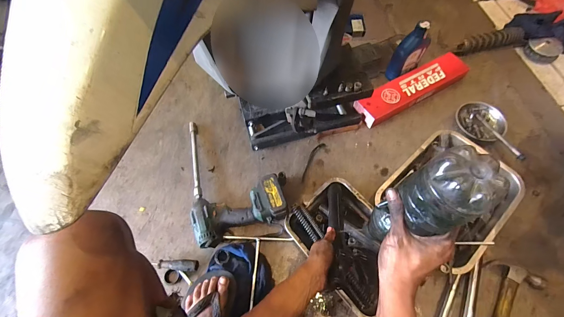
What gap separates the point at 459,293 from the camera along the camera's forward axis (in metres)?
0.631

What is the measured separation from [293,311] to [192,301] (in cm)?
29.7

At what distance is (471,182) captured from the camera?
0.231m

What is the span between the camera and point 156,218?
766 mm

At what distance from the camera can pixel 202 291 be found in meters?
0.610

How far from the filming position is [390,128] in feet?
2.904

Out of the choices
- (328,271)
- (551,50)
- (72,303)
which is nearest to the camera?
(72,303)

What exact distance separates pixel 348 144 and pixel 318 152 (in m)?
0.106

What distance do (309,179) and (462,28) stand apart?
101.0 centimetres

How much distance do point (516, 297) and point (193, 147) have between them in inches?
37.89

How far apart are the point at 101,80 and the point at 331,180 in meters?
0.626

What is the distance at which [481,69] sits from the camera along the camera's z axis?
104.7 cm

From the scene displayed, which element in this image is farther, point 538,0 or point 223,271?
point 538,0

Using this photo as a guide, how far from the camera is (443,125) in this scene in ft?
2.944

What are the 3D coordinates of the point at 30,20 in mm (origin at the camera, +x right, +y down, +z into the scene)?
(-203, -112, 218)

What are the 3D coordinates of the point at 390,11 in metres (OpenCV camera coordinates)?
(0.525, -0.709, 1.263)

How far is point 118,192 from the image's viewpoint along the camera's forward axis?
805 millimetres

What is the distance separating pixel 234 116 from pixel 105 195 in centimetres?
46.5

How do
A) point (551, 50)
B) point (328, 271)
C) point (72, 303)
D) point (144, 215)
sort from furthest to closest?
point (551, 50), point (144, 215), point (328, 271), point (72, 303)

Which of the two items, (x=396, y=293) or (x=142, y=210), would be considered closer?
(x=396, y=293)

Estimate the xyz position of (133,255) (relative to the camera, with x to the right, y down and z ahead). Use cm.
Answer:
(-19.4, 12.6, 34.4)

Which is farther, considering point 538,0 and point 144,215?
point 538,0

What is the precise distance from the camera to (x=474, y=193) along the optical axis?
230 mm
